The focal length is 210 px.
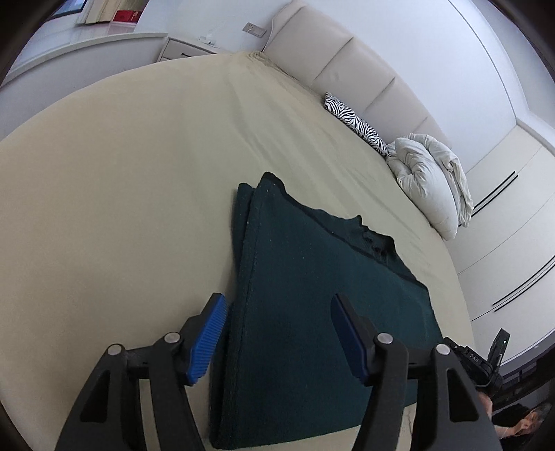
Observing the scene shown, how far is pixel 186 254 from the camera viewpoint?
0.160m

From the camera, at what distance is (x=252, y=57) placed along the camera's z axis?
1.001 meters

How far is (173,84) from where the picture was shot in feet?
0.957

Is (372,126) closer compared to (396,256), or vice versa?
(396,256)

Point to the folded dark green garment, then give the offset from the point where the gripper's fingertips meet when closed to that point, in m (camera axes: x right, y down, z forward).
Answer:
(312, 312), offset (0.031, 0.030, 0.047)

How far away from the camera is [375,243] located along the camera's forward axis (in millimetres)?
345

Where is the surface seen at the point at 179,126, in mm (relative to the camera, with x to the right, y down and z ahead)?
(-135, -155, 239)

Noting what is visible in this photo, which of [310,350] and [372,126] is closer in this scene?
[310,350]

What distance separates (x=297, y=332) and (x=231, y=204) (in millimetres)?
143

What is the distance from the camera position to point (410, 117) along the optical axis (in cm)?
127.8

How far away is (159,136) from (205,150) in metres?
0.064

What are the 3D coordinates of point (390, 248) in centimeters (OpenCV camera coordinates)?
(21.5, 1.8, 36.5)

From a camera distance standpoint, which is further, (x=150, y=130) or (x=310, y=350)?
(x=150, y=130)

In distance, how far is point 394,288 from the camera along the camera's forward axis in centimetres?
30.0

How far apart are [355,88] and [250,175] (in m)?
1.568

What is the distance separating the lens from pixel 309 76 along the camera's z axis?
4.029ft

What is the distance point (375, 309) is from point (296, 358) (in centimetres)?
14.8

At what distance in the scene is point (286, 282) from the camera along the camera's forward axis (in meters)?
0.180
